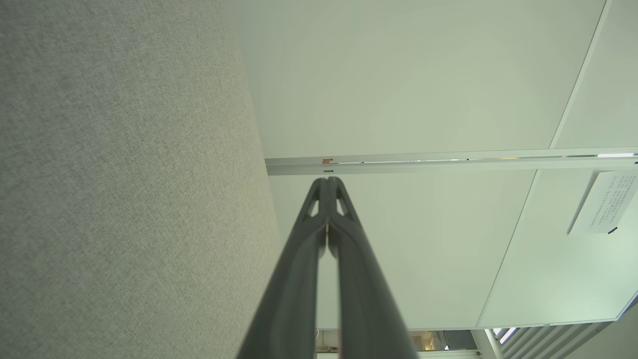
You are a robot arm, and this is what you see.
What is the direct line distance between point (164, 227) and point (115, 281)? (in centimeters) 5.4
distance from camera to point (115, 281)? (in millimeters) 168
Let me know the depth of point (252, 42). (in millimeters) 665
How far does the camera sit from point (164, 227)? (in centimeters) 21.2
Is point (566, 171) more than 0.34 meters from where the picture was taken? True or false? True.
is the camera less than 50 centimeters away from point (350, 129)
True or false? False.
